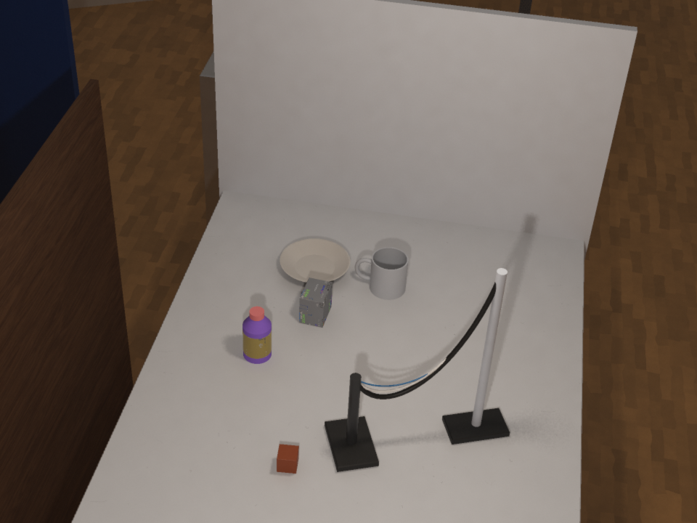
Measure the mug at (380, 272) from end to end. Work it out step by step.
Physical size: about 11.1 cm
Edge pixels: (378, 297), (383, 248)
Size in the image = sqrt((383 - 378)^2 + (297 - 248)^2) = 49 px
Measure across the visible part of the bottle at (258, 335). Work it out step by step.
Physical size: about 5.7 cm
Edge pixels: (242, 335), (271, 335)
Size in the image = 271 - 242 = 29 px
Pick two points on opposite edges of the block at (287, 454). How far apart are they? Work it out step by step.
Physical size: about 5.2 cm
Edge pixels: (286, 472), (289, 444)
Size in the image = sqrt((289 - 286)^2 + (472 - 444)^2) = 28 px
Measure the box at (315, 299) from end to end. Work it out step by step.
Physical size: about 9.9 cm
Edge pixels: (310, 325), (320, 279)
Size in the image = sqrt((320 - 310)^2 + (325 - 279)^2) = 47 px
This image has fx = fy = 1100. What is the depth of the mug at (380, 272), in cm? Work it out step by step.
Depth = focal length * physical size / size in the image = 1100 * 11.1 / 49 = 249.2 cm
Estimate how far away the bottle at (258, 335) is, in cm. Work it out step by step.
Depth = focal length * physical size / size in the image = 1100 * 5.7 / 29 = 216.2 cm
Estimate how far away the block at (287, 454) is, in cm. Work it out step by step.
Depth = focal length * physical size / size in the image = 1100 * 5.2 / 28 = 204.3 cm
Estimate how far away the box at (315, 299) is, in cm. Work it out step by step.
Depth = focal length * physical size / size in the image = 1100 * 9.9 / 47 = 231.7 cm
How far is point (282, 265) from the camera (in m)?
2.480
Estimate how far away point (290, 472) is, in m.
2.047
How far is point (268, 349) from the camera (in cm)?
225.7
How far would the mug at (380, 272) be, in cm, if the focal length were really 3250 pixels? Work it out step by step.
Depth = focal length * physical size / size in the image = 3250 * 11.1 / 49 = 736.2 cm
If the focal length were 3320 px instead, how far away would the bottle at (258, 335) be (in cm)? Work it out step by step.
Depth = focal length * physical size / size in the image = 3320 * 5.7 / 29 = 652.6 cm
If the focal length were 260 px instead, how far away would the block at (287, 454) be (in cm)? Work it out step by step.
Depth = focal length * physical size / size in the image = 260 * 5.2 / 28 = 48.3 cm
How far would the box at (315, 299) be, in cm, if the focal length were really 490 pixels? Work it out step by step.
Depth = focal length * physical size / size in the image = 490 * 9.9 / 47 = 103.2 cm
